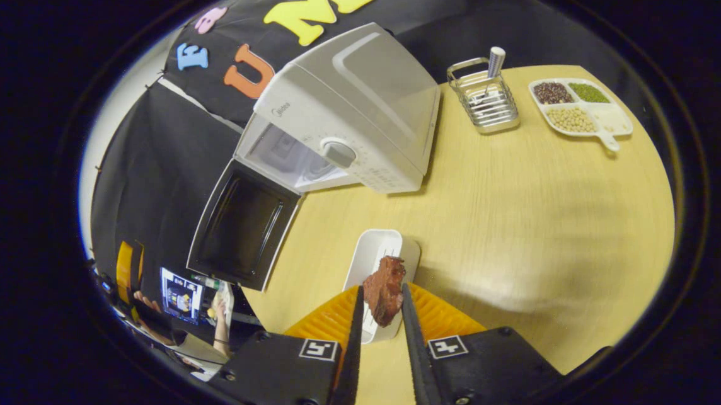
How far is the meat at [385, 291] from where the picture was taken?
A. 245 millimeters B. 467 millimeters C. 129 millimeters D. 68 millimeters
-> C
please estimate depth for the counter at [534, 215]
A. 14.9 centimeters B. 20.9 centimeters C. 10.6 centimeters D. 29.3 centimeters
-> A
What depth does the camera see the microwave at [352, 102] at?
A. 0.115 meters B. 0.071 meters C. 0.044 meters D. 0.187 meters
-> D
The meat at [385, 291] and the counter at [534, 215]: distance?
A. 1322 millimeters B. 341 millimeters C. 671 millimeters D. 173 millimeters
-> D
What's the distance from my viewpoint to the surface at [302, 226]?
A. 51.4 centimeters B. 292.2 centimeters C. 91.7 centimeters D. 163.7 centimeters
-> A
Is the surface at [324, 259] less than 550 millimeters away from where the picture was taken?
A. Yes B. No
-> A
